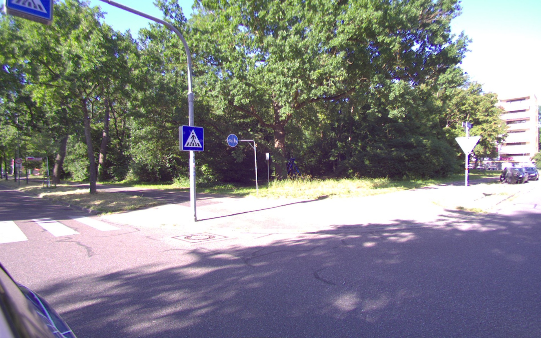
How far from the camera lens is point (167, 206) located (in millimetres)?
12261

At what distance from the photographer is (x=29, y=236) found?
22.4ft

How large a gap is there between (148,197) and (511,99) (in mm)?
95038

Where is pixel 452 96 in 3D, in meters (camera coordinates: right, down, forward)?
(10.67, -3.99, 16.09)

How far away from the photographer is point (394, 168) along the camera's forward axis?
86.8ft

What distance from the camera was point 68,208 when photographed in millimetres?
13273

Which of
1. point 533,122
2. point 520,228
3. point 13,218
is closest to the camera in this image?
point 520,228

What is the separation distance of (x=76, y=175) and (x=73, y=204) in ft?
107

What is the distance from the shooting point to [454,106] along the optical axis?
37362mm

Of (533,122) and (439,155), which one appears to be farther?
(533,122)

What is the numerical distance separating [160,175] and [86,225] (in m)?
23.3

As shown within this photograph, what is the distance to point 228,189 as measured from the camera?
20116 millimetres

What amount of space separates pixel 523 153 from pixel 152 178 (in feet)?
297

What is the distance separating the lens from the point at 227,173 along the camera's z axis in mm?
22328

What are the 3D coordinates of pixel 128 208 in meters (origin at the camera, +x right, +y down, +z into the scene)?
(-5.73, 1.66, 11.73)

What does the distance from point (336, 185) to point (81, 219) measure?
46.9ft

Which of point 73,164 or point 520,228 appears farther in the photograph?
point 73,164

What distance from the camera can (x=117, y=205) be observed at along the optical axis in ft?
40.7

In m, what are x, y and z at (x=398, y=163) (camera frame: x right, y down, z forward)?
(12.59, -0.44, 26.68)

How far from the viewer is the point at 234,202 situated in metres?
13.2

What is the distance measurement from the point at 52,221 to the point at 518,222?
14118 millimetres

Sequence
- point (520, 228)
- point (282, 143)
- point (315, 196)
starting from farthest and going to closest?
point (282, 143) → point (315, 196) → point (520, 228)

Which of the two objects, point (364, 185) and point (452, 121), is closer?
point (364, 185)
